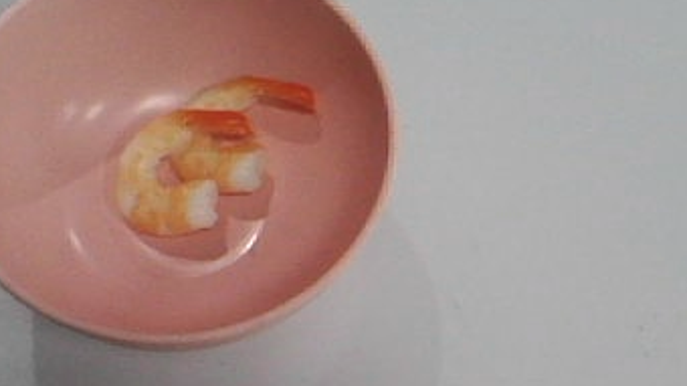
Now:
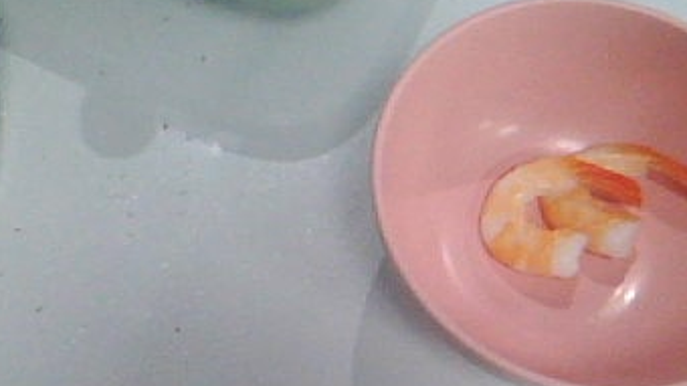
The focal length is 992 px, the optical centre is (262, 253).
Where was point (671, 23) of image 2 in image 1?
out of view
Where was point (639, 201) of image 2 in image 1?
[252, 130]
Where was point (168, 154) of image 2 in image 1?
out of view
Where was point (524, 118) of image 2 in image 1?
[123, 86]
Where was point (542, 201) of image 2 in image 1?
[170, 159]
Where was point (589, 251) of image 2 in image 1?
[223, 193]
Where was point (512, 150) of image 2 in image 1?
[125, 121]
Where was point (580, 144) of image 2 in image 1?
[187, 94]
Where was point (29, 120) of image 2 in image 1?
out of view
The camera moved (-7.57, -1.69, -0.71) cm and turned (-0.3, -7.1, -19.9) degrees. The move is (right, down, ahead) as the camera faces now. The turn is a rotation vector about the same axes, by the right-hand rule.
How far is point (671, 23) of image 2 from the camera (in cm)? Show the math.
Same point in image 1: out of view, so can't triangulate
Depth by eye ≈ 32.3 cm
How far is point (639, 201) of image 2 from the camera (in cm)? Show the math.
Same point in image 1: (252, 130)
Lens distortion: small
With the camera's turn undone = (252, 130) rotated by (0.3, 7.1, 19.9) degrees = (417, 149)
Parallax in x = 417 - 639 = -222 px
Pixels from centre = 417 - 262 = 155 px
Depth = (focal length × move right - pixels from centre × move ahead) / parallax = (992 × (-7.57) - 155 × (-0.71)) / (-222) = (-7509.44 - (-110.05)) / (-222) = -7399.39 / (-222) = 33.3 cm
